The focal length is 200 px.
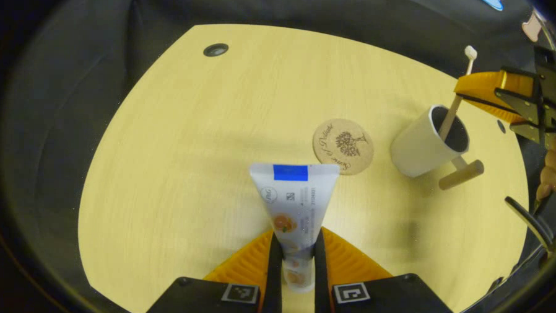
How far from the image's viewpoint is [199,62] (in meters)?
0.29

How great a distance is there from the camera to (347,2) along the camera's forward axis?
1.064ft

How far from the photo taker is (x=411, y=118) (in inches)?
10.41

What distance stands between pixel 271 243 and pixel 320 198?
56 mm

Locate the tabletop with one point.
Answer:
(192,168)

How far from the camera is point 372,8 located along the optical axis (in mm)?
319

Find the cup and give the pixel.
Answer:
(429, 142)

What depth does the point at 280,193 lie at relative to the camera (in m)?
0.09

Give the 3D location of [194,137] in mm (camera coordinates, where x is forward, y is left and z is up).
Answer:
(238, 108, 26)

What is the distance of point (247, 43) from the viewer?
322 millimetres

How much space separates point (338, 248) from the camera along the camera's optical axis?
0.344 ft

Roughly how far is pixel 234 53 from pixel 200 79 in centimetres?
9.0

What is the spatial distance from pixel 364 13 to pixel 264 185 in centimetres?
54.2

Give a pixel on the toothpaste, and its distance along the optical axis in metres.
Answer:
(295,199), 0.088 metres

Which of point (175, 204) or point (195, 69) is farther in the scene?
point (195, 69)

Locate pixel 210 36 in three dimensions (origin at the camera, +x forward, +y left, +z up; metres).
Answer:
(0.332, 0.151, 0.286)

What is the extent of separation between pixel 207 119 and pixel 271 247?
203 mm

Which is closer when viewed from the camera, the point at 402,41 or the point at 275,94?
the point at 275,94

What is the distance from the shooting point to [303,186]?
0.09m
